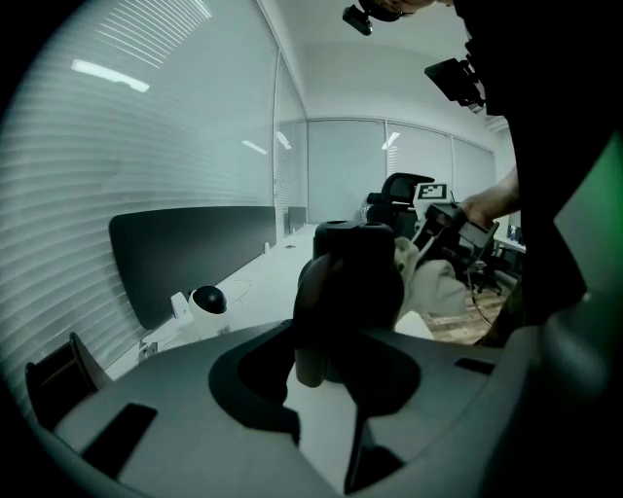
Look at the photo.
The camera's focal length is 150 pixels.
Input: what is the distance from camera to pixel (342, 116) minus the distance to pixel (420, 257)
Measure in centimeters.
Output: 155.2
Input: From the camera's point of view, which is nearer: pixel (188, 155) or pixel (376, 197)?
Output: pixel (188, 155)
Input: Looking from the camera, how much further away is pixel (347, 124) than pixel (288, 130)? Measure in centimeters.
Output: 69.3
Input: How far is pixel (278, 283) from me, looking through this camera? Measure in centimeters.
Output: 47.0
Input: Not the pixel distance, the real one: how far is pixel (347, 124) from pixel (420, 257)? Measure in centimeters.
Output: 250.5
Input: Q: distance between pixel (188, 155) and pixel (342, 116)? Measure in centimeters.
Output: 237.2
